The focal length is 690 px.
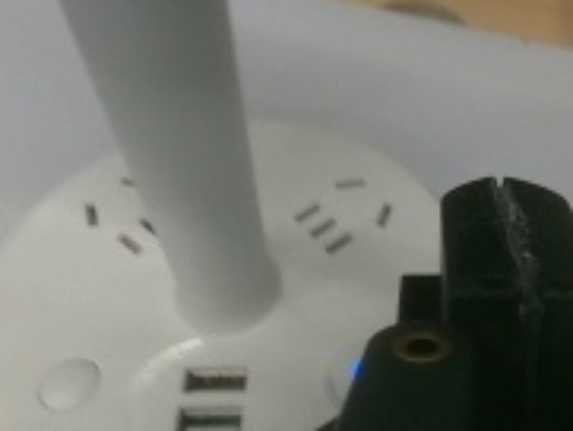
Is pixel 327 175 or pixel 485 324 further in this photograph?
pixel 327 175

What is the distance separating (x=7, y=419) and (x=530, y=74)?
201mm

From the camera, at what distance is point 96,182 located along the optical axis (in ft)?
0.632

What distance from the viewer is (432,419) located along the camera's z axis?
0.060m

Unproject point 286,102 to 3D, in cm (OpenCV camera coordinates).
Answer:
(0.1, -4.0, 25.1)

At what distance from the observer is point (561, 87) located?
9.70 inches

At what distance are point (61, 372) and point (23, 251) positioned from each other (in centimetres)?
3.6

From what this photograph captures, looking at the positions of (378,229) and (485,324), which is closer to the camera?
(485,324)

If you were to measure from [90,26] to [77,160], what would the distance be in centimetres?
14.3

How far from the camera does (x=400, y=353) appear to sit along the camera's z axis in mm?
71

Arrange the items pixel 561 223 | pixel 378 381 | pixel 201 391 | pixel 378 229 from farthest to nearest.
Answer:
pixel 378 229 → pixel 201 391 → pixel 561 223 → pixel 378 381

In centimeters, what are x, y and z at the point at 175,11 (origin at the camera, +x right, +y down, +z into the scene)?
(-1.5, -2.8, 10.0)

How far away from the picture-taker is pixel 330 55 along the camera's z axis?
0.265 metres

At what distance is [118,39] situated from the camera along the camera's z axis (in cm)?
10.3

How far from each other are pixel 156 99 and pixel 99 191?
0.084 meters

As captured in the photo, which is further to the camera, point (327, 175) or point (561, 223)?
point (327, 175)

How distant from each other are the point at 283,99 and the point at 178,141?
13.7 cm

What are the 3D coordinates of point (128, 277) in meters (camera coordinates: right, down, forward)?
(-0.036, 0.014, 0.173)

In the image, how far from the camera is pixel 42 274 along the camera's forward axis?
176 millimetres

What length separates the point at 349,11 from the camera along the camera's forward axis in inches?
11.14

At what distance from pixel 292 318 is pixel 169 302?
29mm

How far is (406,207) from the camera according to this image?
0.590 feet

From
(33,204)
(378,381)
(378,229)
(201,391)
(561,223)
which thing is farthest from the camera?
(33,204)
